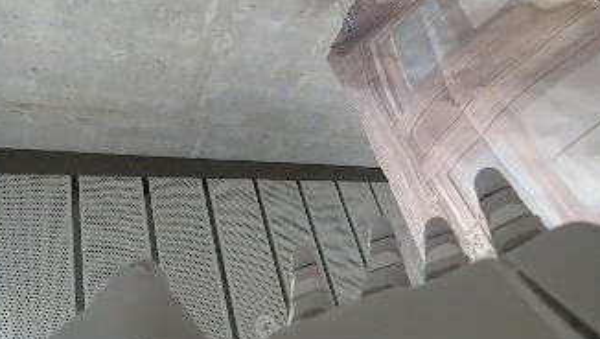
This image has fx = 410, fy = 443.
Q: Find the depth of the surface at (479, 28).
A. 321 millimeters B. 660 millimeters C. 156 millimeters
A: B. 660 millimeters
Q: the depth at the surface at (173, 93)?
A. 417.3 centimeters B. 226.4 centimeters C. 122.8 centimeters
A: C. 122.8 centimeters
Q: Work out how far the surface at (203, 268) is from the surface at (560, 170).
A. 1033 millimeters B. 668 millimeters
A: A. 1033 millimeters
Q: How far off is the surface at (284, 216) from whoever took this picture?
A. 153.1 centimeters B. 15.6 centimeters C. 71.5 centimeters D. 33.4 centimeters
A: A. 153.1 centimeters
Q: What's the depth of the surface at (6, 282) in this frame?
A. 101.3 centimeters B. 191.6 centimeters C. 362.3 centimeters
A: A. 101.3 centimeters
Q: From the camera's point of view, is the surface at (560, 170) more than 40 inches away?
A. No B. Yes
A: A. No
